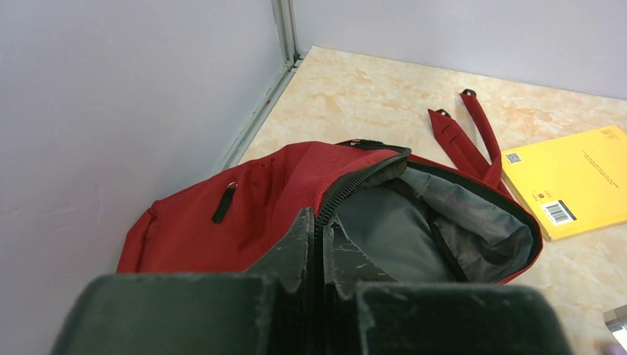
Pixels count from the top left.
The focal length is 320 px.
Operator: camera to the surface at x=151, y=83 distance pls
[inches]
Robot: Looks like 15.7 inches.
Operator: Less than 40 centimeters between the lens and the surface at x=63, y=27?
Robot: yes
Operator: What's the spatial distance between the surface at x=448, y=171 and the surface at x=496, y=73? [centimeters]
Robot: 40.6 centimeters or so.
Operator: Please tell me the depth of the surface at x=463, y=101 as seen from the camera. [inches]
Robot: It's about 22.3 inches away.
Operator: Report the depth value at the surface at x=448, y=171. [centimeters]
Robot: Its depth is about 32.0 centimeters.
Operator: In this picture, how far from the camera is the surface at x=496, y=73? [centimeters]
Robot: 60.8 centimeters.
